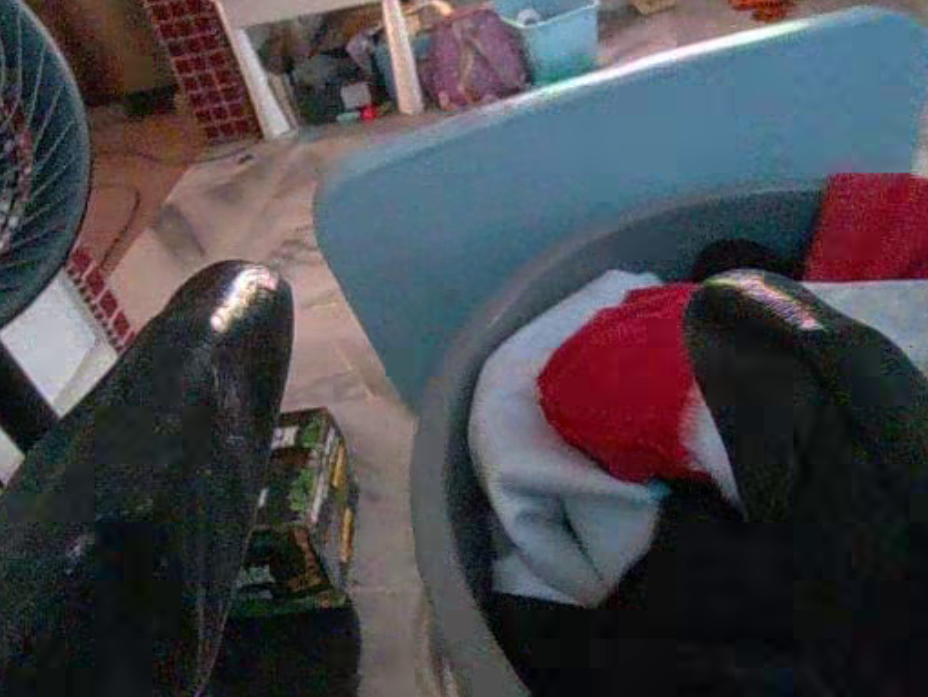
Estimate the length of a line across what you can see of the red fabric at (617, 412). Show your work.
Actual size ≈ 6.2 cm
Opposite edges: (616, 307), (619, 476)
Size in pixels = √((619 − 616)² + (476 − 307)²) = 169 px
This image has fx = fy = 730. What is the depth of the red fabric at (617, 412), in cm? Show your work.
Distance from the camera = focal length × actual size / size in pixels = 730 × 6.2 / 169 = 26.8 cm
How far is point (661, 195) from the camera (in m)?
0.431
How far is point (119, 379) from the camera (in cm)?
7.0
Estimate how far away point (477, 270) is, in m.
0.427
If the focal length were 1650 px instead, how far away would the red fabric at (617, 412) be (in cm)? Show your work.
Distance from the camera = focal length × actual size / size in pixels = 1650 × 6.2 / 169 = 60.5 cm
